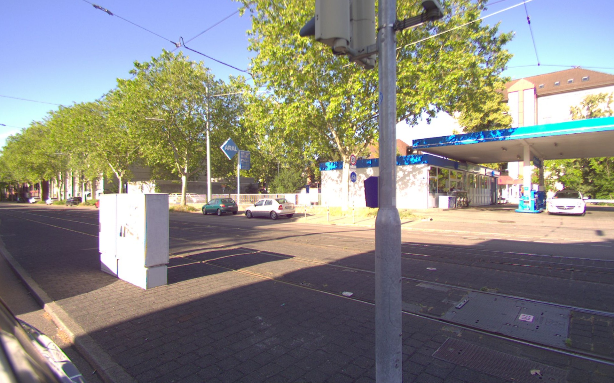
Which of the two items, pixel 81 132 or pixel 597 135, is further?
pixel 81 132

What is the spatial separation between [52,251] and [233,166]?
45430 millimetres

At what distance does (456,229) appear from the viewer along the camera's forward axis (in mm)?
14122

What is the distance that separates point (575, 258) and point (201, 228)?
41.0ft

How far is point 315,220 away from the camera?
20.3m

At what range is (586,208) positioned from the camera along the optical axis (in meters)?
18.3

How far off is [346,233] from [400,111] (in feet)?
33.3

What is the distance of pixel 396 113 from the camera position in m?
1.89

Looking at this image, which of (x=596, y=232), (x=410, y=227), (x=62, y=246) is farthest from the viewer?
(x=410, y=227)

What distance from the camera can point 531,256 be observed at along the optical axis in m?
6.79

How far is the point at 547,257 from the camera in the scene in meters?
6.77

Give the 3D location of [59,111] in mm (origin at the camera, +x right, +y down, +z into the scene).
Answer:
(-38113, -12016, 50161)

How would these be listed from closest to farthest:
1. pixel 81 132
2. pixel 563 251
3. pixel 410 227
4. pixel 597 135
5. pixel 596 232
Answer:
1. pixel 563 251
2. pixel 596 232
3. pixel 410 227
4. pixel 597 135
5. pixel 81 132

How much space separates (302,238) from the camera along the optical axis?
9.94 metres

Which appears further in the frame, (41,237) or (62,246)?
(41,237)

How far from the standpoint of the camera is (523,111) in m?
49.4

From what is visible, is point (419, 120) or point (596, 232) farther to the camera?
point (419, 120)

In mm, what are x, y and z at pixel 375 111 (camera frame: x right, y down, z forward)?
(426, -449, 1861)

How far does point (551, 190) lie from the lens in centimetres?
2141

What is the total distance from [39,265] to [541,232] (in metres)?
16.1

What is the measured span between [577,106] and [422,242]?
50781 mm

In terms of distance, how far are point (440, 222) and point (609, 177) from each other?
112 ft

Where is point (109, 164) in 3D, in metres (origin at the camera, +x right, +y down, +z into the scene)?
(-26.56, -3.46, 43.93)
